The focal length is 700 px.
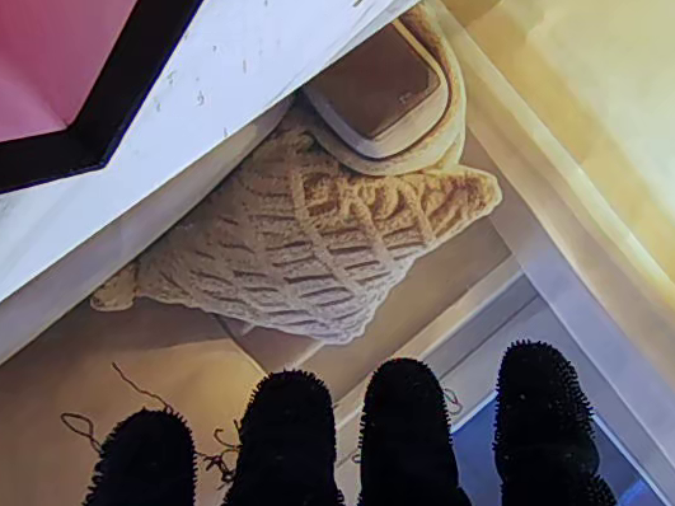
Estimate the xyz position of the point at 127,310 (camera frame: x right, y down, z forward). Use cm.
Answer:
(-16.2, 4.7, 56.0)

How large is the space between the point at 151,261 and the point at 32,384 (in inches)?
5.17

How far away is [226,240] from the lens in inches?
22.32

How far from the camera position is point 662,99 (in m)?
0.585

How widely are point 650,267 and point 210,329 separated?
359 mm

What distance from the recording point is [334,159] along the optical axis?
1.907ft

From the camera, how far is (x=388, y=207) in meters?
0.566

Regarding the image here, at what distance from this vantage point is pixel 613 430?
1.702 feet

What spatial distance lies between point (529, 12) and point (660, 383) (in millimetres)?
328

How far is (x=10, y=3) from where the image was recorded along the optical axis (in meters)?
0.206

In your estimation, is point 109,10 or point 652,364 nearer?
point 109,10

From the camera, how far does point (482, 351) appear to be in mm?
536

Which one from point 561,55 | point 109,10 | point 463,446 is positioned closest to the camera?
point 109,10

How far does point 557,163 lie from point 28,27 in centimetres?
45.0

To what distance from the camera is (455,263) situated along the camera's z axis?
0.554 metres

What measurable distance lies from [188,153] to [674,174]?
15.46 inches

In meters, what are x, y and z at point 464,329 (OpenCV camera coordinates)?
(0.102, 0.062, 0.541)

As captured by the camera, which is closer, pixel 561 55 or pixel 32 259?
pixel 32 259

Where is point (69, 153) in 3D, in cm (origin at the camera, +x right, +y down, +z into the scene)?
(-7.6, -2.8, 21.1)

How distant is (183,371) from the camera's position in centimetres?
54.7

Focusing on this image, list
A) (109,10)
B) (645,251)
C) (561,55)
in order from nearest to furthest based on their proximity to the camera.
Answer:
(109,10), (645,251), (561,55)

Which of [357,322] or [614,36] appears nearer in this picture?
[357,322]

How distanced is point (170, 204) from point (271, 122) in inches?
4.05
